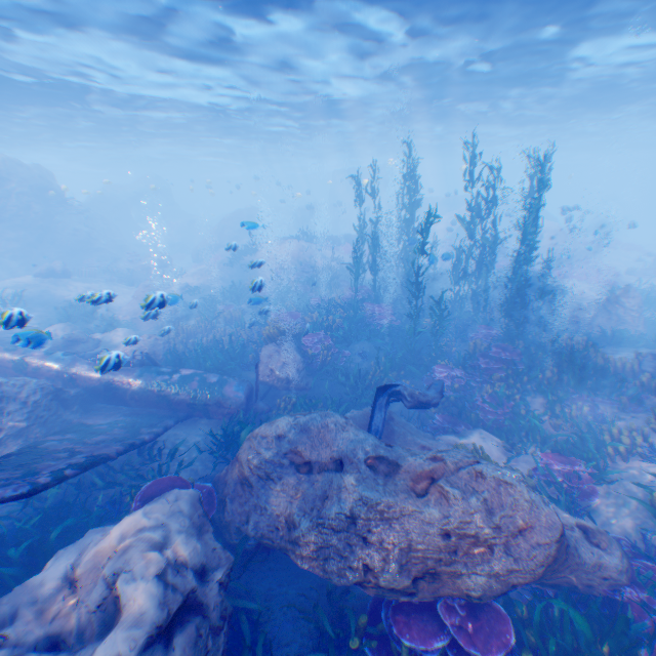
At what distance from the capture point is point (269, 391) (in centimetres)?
1185

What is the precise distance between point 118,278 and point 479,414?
27.0 m

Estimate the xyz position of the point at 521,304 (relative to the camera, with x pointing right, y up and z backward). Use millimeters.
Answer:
(7092, 846, -12039)

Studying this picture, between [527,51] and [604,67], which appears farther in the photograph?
[604,67]

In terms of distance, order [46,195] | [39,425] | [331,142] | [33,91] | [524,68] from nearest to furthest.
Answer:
[39,425] < [524,68] < [33,91] < [46,195] < [331,142]

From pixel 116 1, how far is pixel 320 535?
1696cm

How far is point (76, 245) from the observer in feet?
88.3

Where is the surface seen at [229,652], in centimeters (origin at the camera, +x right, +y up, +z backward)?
(-152, -498, -504)

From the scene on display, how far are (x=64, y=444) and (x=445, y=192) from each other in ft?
102

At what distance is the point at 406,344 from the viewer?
12.7 metres

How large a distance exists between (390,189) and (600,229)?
152 feet

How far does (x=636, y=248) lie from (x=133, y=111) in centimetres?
4732

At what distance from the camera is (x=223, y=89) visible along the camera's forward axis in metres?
19.7

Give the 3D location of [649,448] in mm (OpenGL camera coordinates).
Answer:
(7298, -2735, -7449)

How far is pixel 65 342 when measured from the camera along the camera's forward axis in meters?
13.5

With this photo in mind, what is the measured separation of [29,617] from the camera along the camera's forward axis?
433 centimetres

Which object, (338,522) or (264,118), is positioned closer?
(338,522)

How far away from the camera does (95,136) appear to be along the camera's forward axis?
31.6 metres

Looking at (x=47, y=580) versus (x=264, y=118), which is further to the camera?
(x=264, y=118)

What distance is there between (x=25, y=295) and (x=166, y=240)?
2489 cm

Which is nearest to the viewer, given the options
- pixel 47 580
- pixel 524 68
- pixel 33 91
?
pixel 47 580

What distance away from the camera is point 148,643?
12.4 feet

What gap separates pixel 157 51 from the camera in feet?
48.1
